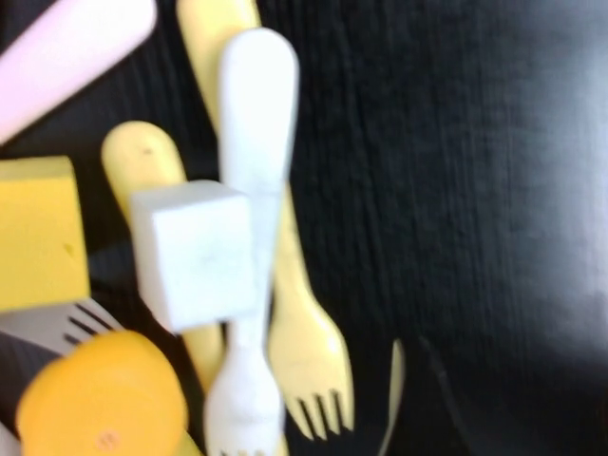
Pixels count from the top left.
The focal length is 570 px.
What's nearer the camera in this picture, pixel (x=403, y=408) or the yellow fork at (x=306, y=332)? Pixel (x=403, y=408).
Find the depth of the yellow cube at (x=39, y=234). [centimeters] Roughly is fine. 15 centimeters.
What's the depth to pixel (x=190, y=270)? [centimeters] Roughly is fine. 16 centimeters.
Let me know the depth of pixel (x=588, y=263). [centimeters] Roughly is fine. 19 centimeters.
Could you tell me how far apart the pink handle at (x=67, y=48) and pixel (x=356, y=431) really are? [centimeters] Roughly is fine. 16 centimeters.
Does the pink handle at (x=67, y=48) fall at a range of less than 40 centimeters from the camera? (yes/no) Yes.
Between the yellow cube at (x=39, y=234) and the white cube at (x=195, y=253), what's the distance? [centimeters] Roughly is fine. 4 centimeters.
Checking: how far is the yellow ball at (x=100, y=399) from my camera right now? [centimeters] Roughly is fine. 16 centimeters.
